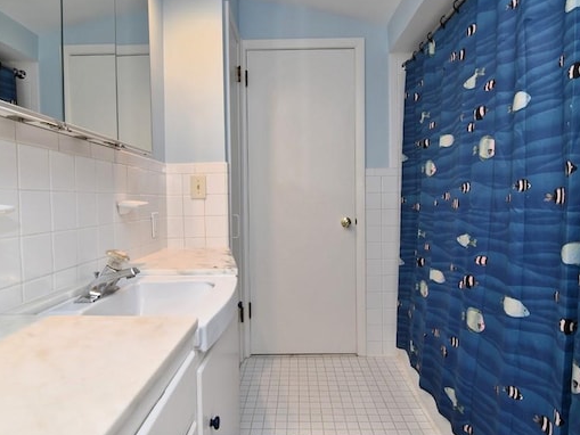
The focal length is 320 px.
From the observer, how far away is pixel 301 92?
216cm

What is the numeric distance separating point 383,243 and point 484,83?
120 cm

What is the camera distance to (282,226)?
220cm

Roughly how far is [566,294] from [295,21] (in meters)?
2.11

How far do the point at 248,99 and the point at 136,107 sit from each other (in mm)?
981

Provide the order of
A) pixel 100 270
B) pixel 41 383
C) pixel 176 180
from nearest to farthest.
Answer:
pixel 41 383 < pixel 100 270 < pixel 176 180

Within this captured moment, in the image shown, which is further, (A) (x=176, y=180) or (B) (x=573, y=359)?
(A) (x=176, y=180)

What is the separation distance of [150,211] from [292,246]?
1.02 meters

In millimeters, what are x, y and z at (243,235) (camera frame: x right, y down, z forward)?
(-321, 118, 2171)

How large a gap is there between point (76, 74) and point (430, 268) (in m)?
1.66

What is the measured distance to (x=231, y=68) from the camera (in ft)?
5.98

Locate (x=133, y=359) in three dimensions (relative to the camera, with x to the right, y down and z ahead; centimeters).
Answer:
(-24, 22, 49)

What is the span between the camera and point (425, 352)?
1659 millimetres

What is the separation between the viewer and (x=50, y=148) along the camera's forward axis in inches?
33.2

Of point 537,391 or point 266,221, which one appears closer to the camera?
point 537,391

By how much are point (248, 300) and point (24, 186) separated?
5.30 feet

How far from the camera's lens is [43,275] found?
82cm

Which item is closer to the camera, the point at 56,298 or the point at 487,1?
the point at 56,298

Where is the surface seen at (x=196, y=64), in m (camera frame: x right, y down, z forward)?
(-0.49, -0.80, 1.63)

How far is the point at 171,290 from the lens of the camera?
107cm

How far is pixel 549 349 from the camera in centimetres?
91

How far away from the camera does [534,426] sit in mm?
943

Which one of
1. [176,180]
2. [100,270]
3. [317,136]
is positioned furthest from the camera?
[317,136]
